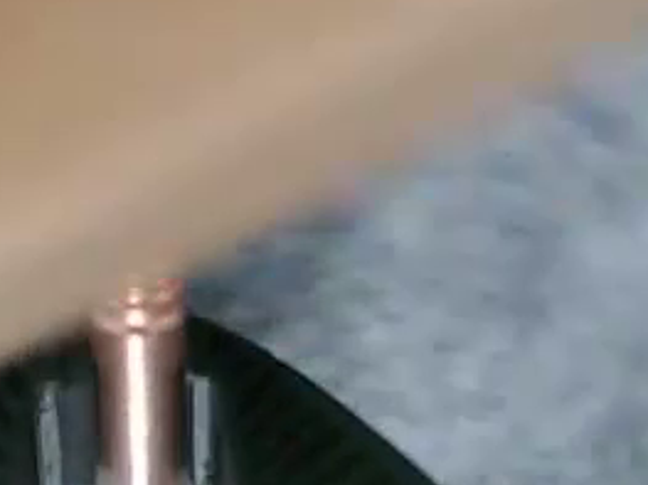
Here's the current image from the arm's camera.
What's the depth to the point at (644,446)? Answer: Maybe 5.7 in.
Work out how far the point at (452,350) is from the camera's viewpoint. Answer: Close to 5.2 in.
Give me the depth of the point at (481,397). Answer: I'd estimate 5.3 in.
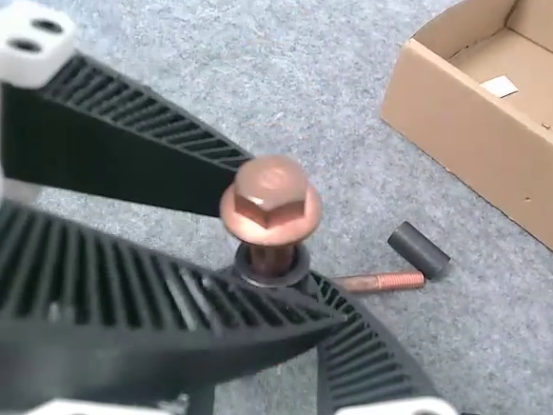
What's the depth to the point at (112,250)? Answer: Maybe 2.9 in.
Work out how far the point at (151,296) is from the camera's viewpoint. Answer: Close to 2.9 in.
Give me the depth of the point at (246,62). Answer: I'd estimate 13.5 in.
